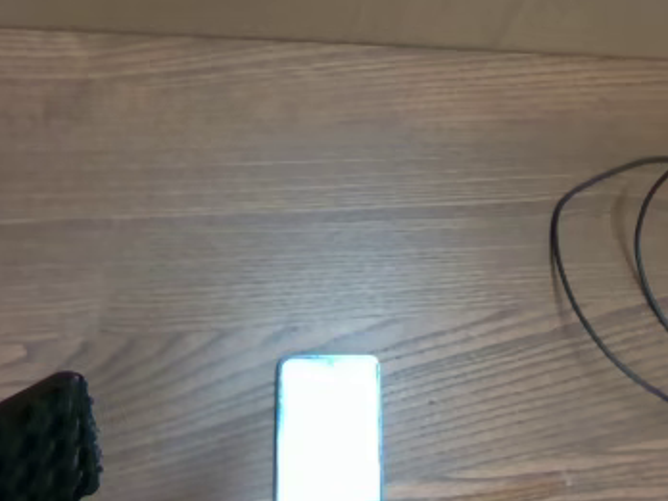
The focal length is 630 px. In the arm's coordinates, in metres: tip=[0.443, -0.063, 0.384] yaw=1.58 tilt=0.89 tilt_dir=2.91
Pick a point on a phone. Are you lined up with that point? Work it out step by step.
Phone: at (329, 400)
Where the gripper would land if lowered vertically: (238, 438)
Gap right in the picture ≈ 0.061 m
Gap up in the picture ≈ 0.027 m
Picture right, in the arm's axes = (cos(yaw), sin(yaw)) = (cos(1.58), sin(1.58)) = (-0.009, 1.000)
Picture up, in the arm's axes = (-sin(yaw), cos(yaw)) = (-1.000, -0.009)
Move = gap right × picture right + gap up × picture up = 0.061 × (-0.009, 1.000) + 0.027 × (-1.000, -0.009) = (-0.028, 0.061) m
New position = tip + move = (0.443, -0.063) + (-0.028, 0.061) = (0.415, -0.002) m
Distance to move = √((-0.028)² + 0.061²) = 0.067 m
Lined up (within 0.02 m)? 0.067 ≥ 0.02, so no
